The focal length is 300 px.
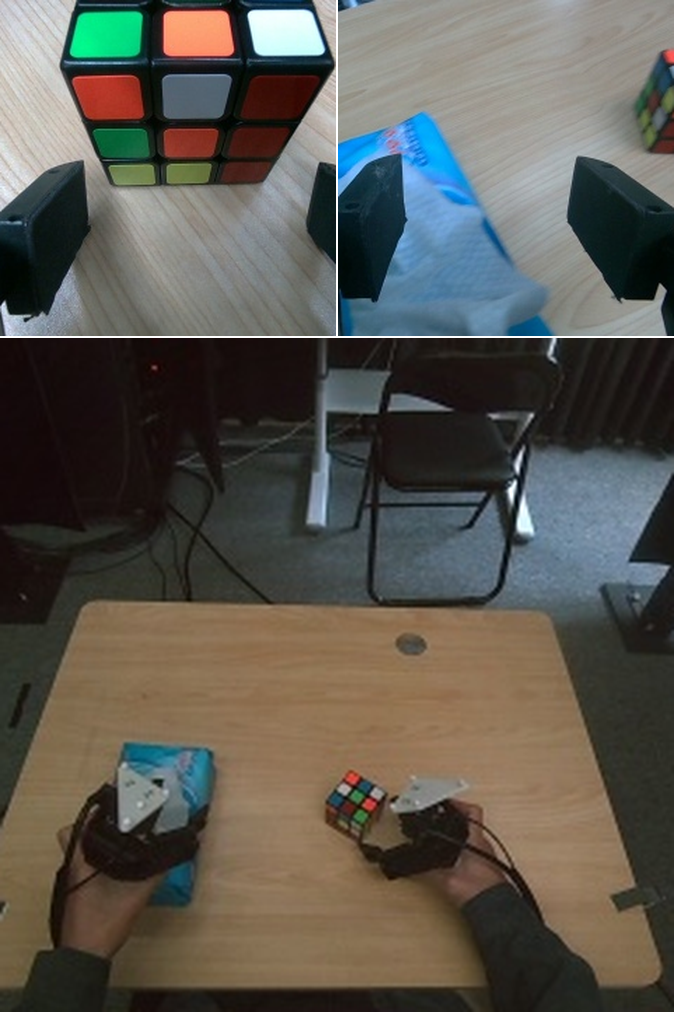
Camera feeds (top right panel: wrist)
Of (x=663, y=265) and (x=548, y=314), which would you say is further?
(x=548, y=314)

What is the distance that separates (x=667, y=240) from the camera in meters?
0.075

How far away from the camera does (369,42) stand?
356 mm

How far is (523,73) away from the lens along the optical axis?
320 millimetres

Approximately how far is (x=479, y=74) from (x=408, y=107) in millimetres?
83

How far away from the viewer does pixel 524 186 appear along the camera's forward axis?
0.781 ft

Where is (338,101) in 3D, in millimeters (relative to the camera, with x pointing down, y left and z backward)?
(-69, 173, -292)

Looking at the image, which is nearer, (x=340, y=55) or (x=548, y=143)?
(x=548, y=143)

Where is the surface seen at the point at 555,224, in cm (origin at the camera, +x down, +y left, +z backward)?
(4.0, -3.4, -22.0)

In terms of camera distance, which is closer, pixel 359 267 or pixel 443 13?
pixel 359 267

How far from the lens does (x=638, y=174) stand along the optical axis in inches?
9.77

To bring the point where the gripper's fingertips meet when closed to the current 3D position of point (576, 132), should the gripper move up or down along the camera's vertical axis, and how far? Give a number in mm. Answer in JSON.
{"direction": "up", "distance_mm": 38}

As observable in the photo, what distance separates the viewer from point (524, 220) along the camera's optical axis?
22.1 cm

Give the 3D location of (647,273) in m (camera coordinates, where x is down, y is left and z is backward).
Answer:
(0.025, -0.034, -0.078)

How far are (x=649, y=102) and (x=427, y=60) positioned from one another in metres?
0.225

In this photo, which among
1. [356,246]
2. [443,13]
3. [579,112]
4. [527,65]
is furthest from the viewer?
[443,13]

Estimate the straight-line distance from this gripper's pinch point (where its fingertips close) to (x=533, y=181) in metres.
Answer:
0.131

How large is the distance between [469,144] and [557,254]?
11.4 centimetres

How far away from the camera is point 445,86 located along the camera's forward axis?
0.307m

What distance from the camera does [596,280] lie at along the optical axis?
0.199m

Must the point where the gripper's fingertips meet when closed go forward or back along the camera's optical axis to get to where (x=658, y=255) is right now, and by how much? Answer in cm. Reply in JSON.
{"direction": "back", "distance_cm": 3.7}

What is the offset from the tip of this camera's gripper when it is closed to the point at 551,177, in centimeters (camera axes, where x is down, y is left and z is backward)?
(-0.1, -4.2, -13.1)

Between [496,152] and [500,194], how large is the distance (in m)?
0.041

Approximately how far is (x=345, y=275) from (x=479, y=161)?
187mm

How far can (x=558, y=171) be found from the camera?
0.248 m

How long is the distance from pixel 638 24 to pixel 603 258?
0.366 metres

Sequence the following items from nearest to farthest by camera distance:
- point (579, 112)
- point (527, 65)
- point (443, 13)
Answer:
point (579, 112), point (527, 65), point (443, 13)
